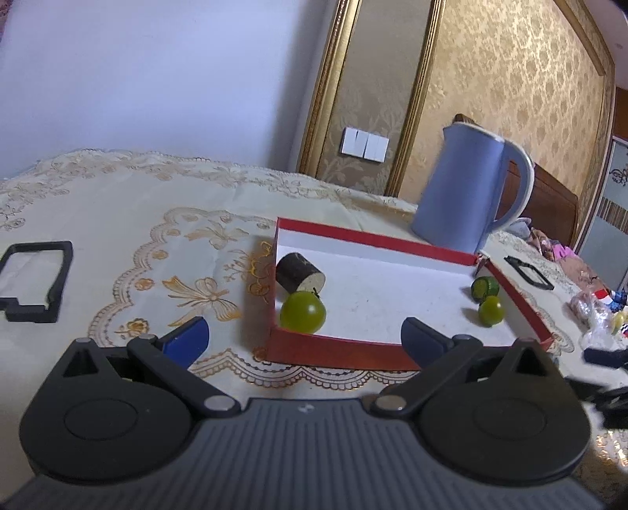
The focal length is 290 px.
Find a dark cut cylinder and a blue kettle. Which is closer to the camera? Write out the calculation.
Dark cut cylinder: at (299, 273), depth ≈ 24.8 cm
Blue kettle: at (466, 188), depth ≈ 43.9 cm
Depths: 24.8 < 43.9
Answer: dark cut cylinder
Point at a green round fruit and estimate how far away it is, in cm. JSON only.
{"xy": [302, 312], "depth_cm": 20.8}
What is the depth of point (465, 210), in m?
0.450
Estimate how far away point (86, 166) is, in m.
0.457
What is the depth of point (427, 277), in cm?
36.1
